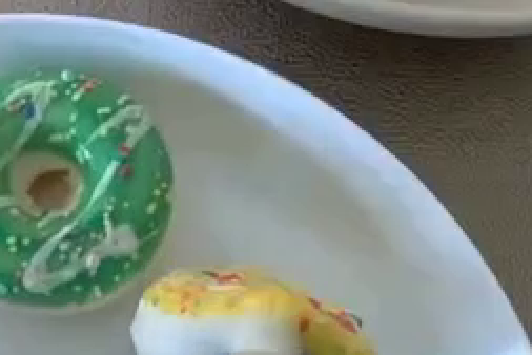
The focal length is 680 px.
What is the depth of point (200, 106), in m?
0.14
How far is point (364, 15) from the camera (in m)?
0.13
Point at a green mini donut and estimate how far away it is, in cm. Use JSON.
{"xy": [49, 169], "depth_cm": 13.1}
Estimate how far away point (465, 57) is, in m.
0.16
